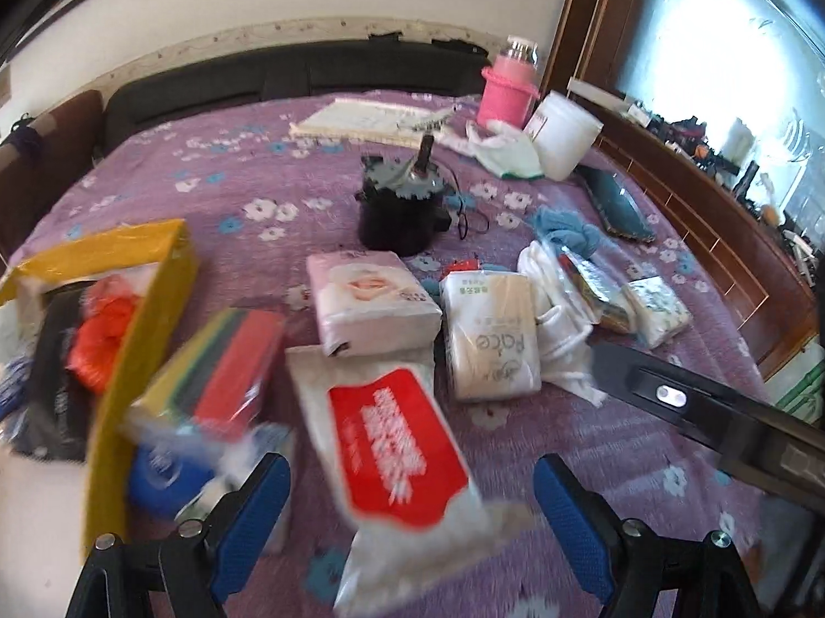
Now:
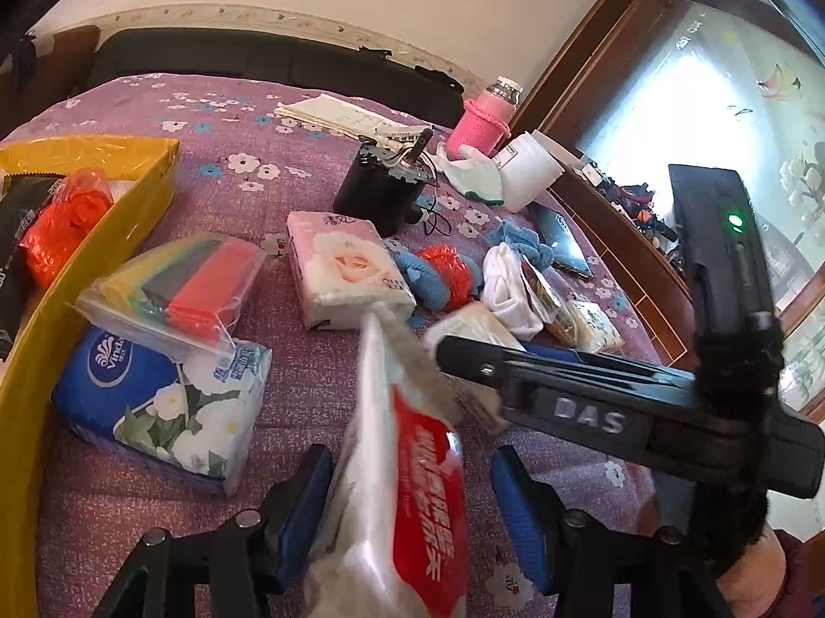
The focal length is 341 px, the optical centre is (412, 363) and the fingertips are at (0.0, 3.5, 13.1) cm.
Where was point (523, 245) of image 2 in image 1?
[564, 231]
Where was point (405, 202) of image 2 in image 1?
[425, 216]
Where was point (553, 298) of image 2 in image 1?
[601, 290]
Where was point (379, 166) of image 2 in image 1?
[383, 192]
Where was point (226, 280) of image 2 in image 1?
[244, 372]
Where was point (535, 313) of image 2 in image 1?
[581, 316]
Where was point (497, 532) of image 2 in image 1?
[524, 567]
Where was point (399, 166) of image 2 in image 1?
[409, 180]
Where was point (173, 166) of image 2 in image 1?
[186, 244]
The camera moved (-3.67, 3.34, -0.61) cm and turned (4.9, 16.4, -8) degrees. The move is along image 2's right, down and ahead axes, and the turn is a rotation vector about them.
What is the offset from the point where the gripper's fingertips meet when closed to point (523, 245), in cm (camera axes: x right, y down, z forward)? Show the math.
In image 1: (564, 231)
Lens distortion: too large to triangulate
Estimated depth ≈ 26.5 cm
Right of the camera ≈ 9.4 cm
Down from the camera ≈ -10.1 cm
Offset = (right, down, depth) − fingertips = (9.4, -10.1, 26.5) − (0.0, 3.5, 13.1) = (9.4, -13.6, 13.4) cm
Would closing now pinch that exact spot? no
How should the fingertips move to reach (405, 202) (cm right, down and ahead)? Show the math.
In image 1: (425, 216)
Lens distortion: small
Without the rotation = (425, 216) rotated by (-4.9, -16.4, 8) degrees = (346, 243)
Disparity in x = 346 − 405 = -59 px
Pixels from centre = 346 − 412 = -66 px
Depth = (focal length × move right − pixels from centre × move ahead) ÷ disparity = (341 × (-3.67) − (-66) × (-0.61)) ÷ (-59) = (-1251.47 − 40.26) ÷ (-59) = -1291.73 ÷ (-59) = 21.9 cm
Right of the camera ≈ -0.5 cm
Down from the camera ≈ -11.3 cm
Offset = (right, down, depth) − fingertips = (-0.5, -11.3, 21.9) − (0.0, 3.5, 13.1) = (-0.5, -14.8, 8.8) cm
Would closing now pinch that exact spot? no
